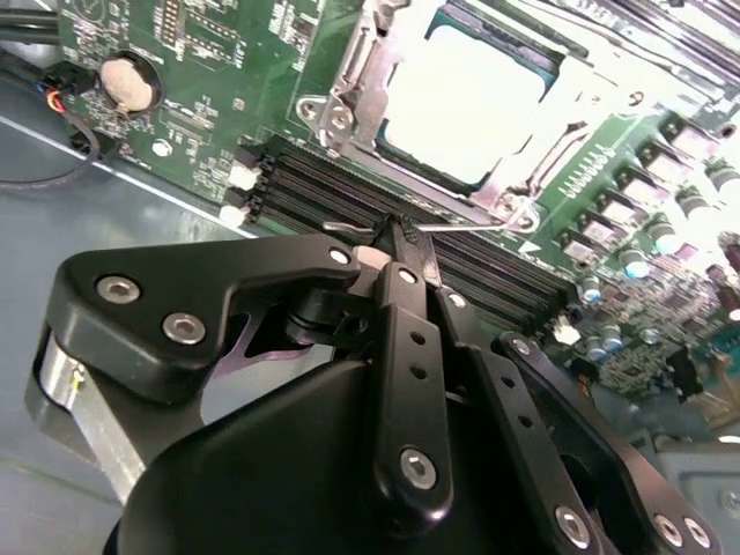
Give a pixel on the cpu, and its distance along the optical axis in centimetres.
column 474, row 97, 14.8 centimeters
What distance is the thin metal lever at pixel column 486, row 227 from the camera at?
Depth: 18.0 centimeters.
